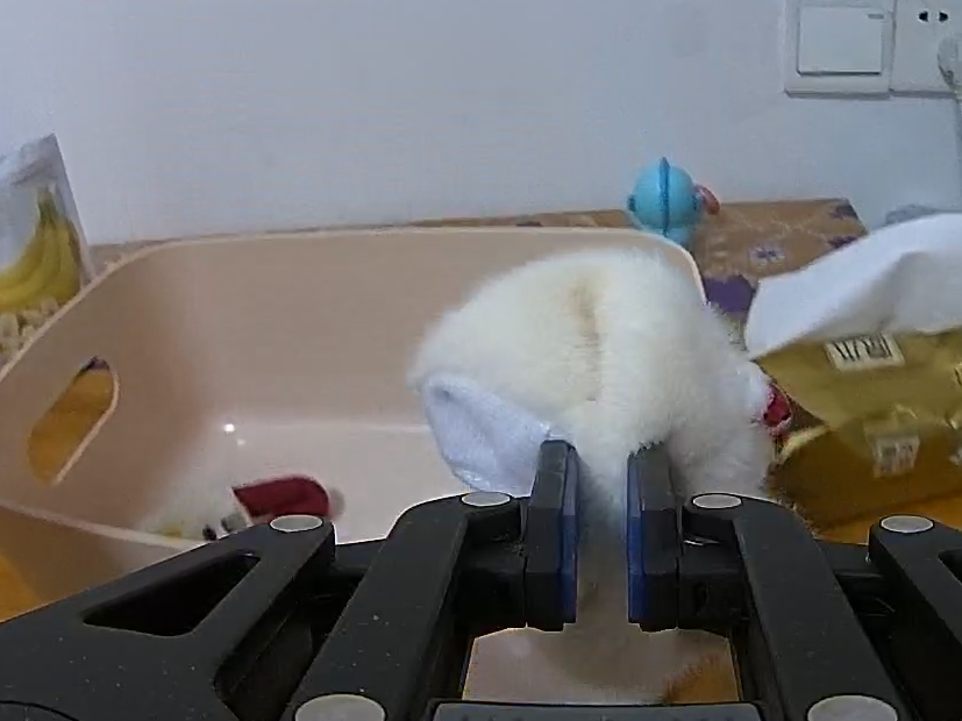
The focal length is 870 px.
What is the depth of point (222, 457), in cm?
44.5
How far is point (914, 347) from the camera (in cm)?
38.6
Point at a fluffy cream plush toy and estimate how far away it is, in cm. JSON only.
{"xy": [599, 350], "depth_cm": 14.9}
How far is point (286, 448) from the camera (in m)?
0.448
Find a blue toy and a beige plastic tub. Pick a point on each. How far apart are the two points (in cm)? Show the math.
Blue toy: at (664, 204), depth ≈ 58.6 cm
Beige plastic tub: at (263, 356), depth ≈ 44.4 cm
Offset across the image ≈ 24.3 cm
Depth offset = 58.6 − 44.4 = 14.2 cm
Straight-line distance = √(offset across the image² + depth offset²) = √(24.3² + 14.2²) = 28.1 cm
